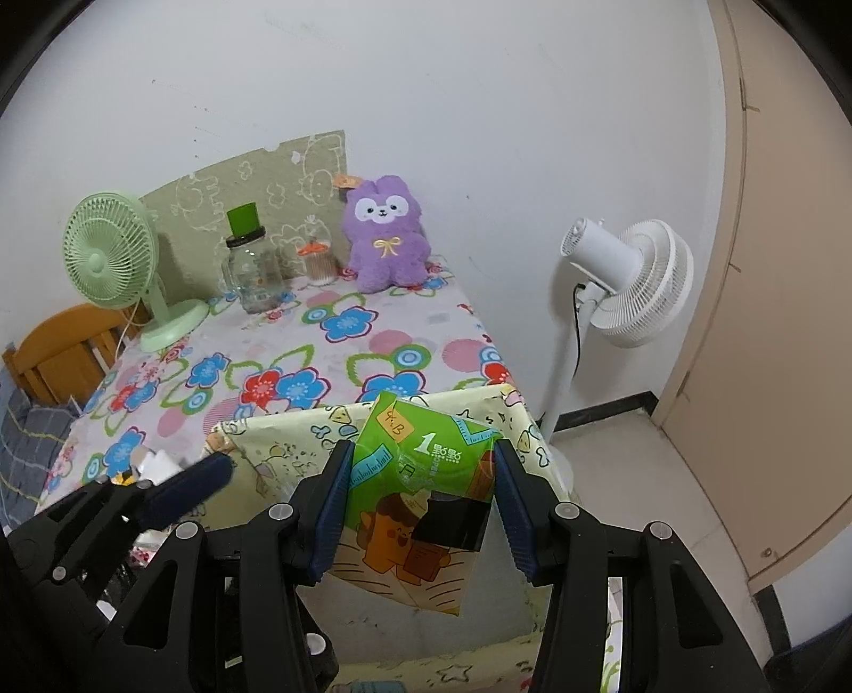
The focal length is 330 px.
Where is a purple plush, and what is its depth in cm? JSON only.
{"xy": [392, 251], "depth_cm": 50.2}
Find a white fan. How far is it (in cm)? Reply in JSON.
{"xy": [640, 273], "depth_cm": 51.2}
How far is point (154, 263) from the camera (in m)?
0.386
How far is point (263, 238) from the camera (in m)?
0.468
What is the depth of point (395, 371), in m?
0.365
